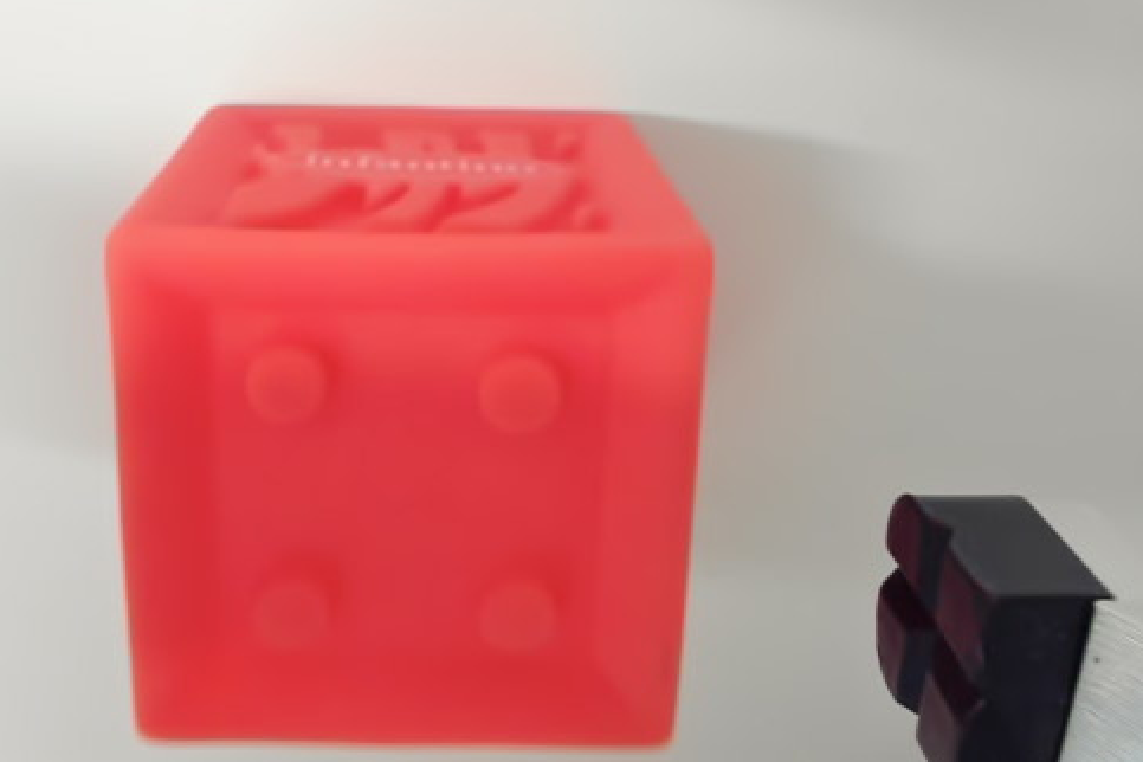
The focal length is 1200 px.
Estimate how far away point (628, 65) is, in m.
0.153
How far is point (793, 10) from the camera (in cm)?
15.1
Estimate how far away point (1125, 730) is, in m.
0.088
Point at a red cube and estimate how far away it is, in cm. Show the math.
Pixel: (410, 330)
Opposite edges: (118, 421), (696, 430)
Apparent size = sqrt((696 - 118)^2 + (430 - 421)^2) = 578 px
True size: about 5.3 cm
Distance from the camera = focal length * true size / apparent size = 1200 * 5.3 / 578 = 11.0 cm
